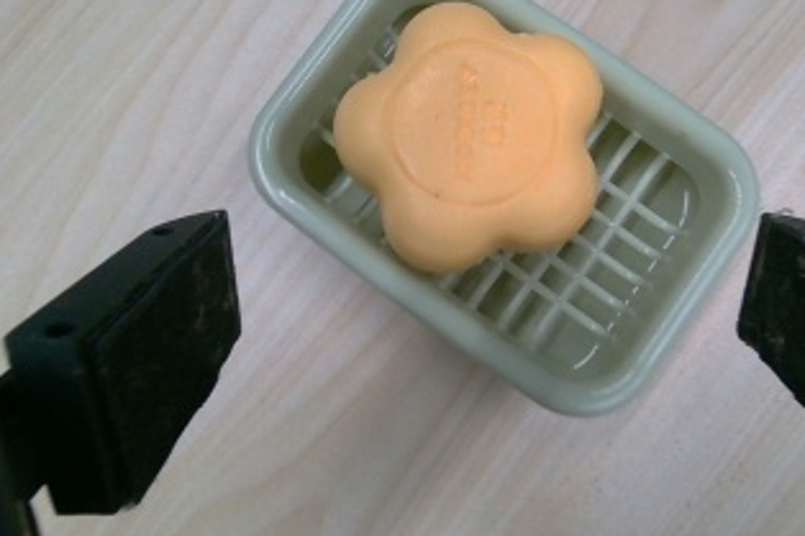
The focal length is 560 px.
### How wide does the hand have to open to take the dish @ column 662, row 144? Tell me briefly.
That'd be about 8.5 centimeters.

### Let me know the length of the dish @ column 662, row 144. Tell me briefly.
It comes to about 12.2 centimeters.

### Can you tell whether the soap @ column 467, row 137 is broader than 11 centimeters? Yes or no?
no

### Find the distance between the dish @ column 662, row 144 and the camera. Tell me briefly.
About 15.0 centimeters.

